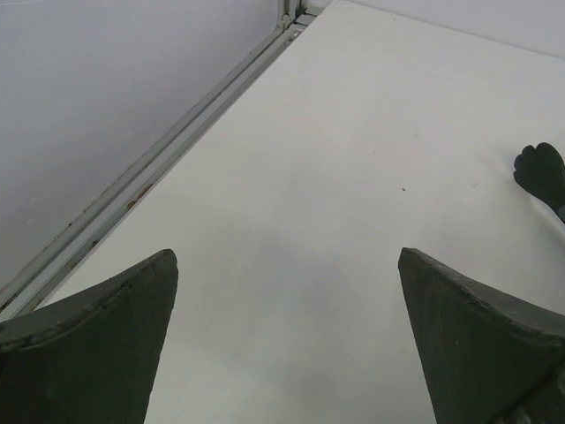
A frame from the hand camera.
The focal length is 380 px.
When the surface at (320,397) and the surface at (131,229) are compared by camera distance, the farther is the surface at (131,229).
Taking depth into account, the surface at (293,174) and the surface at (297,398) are 178 millimeters apart.
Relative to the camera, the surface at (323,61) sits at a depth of 432 millimeters.
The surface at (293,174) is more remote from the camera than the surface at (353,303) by 70 millimeters.
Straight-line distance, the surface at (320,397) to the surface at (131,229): 184 millimeters.
